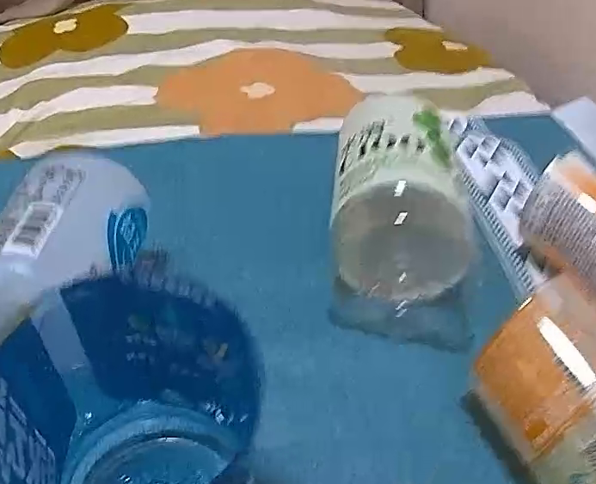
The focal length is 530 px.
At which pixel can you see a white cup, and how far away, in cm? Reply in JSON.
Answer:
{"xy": [48, 239], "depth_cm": 17.1}

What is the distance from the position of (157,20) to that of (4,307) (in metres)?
0.92

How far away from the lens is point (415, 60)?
35.15 inches

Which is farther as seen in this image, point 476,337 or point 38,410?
point 476,337

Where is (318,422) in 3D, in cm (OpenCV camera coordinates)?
(0.9, 6.7, 19.1)

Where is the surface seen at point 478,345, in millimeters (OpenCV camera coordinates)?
(83, 42, 226)

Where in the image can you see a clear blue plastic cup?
[125, 437]

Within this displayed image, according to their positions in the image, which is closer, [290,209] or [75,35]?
[290,209]

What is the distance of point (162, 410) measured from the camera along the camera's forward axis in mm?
147

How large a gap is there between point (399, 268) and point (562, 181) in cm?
10.4

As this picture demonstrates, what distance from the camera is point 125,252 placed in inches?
7.86

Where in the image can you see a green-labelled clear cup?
[396,206]

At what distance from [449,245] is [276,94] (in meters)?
0.60

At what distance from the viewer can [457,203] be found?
0.669ft

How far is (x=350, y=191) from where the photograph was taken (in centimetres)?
21.6

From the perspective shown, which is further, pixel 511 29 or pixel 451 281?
pixel 511 29

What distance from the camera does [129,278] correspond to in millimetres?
124

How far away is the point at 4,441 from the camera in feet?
0.34

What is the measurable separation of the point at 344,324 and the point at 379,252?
0.04 metres

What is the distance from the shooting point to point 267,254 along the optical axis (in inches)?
10.03
